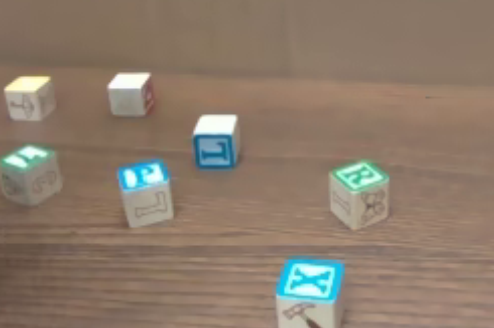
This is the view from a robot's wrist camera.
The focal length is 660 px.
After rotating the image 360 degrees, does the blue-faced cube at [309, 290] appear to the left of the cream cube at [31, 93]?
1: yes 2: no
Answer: 2
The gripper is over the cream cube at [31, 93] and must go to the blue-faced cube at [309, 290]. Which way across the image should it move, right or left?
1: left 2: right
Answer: 2
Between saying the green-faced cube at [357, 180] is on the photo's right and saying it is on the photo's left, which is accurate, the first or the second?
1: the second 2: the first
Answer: 2
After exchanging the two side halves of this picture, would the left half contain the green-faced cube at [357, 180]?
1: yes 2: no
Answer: 1
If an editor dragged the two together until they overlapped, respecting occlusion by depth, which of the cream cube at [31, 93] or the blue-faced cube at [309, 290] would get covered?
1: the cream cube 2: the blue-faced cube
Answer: 1
